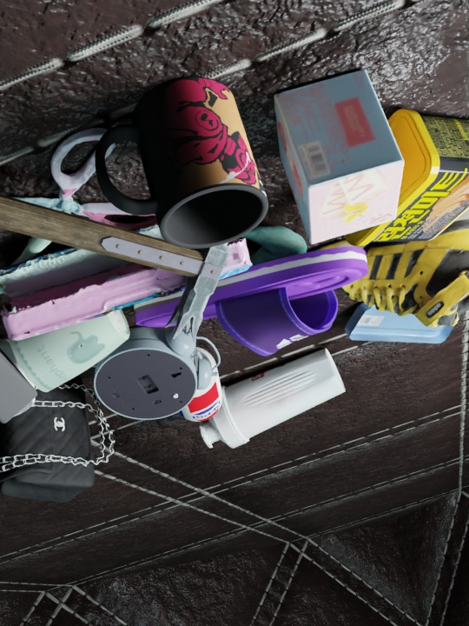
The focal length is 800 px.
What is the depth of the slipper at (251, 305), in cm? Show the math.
Edges: (138, 324), (363, 250)
Real size across the view ≈ 24.4 cm
Size in pixels = sqrt((363 - 138)^2 + (324 - 250)^2) = 237 px
Depth = focal length * real size / size in pixels = 800 * 24.4 / 237 = 82.4 cm
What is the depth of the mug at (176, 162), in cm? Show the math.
Edges: (95, 170), (258, 170)
Real size across the view ≈ 12.2 cm
Size in pixels = 258 - 95 = 163 px
Depth = focal length * real size / size in pixels = 800 * 12.2 / 163 = 59.9 cm
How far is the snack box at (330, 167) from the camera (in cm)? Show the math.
Edges: (317, 80), (362, 230)
Real size across the view ≈ 12.7 cm
Size in pixels = sqrt((362 - 317)^2 + (230 - 80)^2) = 157 px
Depth = focal length * real size / size in pixels = 800 * 12.7 / 157 = 64.7 cm
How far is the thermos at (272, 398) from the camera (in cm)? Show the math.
Edges: (200, 433), (336, 365)
Real size across the view ≈ 23.0 cm
Size in pixels = sqrt((336 - 200)^2 + (433 - 365)^2) = 152 px
Depth = focal length * real size / size in pixels = 800 * 23.0 / 152 = 121.1 cm
